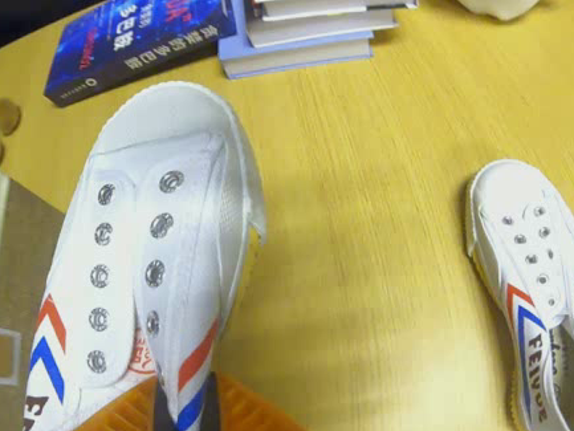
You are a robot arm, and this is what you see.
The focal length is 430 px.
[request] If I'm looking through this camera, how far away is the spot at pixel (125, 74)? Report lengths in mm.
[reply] From where the picture was taken, the spot at pixel (125, 74) is about 473 mm away.
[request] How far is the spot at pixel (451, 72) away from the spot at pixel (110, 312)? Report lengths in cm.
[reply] The distance from the spot at pixel (451, 72) to the spot at pixel (110, 312) is 41.1 cm.
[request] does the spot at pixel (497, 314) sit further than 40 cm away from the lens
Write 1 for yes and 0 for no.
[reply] 0
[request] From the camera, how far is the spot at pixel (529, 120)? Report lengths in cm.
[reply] In this image, the depth of the spot at pixel (529, 120) is roughly 36.5 cm.
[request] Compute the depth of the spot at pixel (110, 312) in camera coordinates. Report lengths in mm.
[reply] From the viewpoint of this photo, the spot at pixel (110, 312) is 139 mm away.
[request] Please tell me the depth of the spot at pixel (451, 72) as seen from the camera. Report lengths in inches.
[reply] Relative to the camera, the spot at pixel (451, 72) sits at a depth of 16.0 in.
